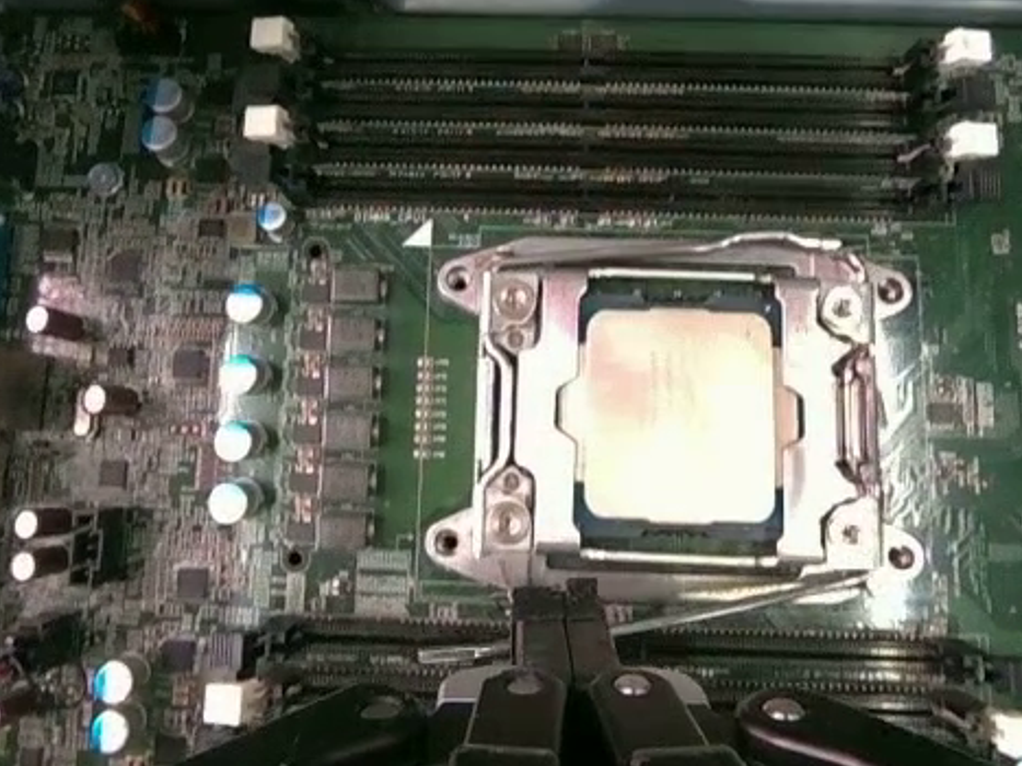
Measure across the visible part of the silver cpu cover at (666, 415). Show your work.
True size ≈ 8.3 cm
Edges: (478, 406), (878, 426)
Apparent size = √((878 - 478)² + (426 - 406)²) = 400 px
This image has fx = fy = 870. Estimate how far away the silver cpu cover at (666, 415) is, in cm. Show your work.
Distance from the camera = focal length · true size / apparent size = 870 · 8.3 / 400 = 18.1 cm
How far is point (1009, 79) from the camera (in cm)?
19.7
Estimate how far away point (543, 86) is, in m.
0.197
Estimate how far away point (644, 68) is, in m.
0.194
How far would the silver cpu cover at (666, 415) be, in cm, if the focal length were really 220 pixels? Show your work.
Distance from the camera = focal length · true size / apparent size = 220 · 8.3 / 400 = 4.6 cm
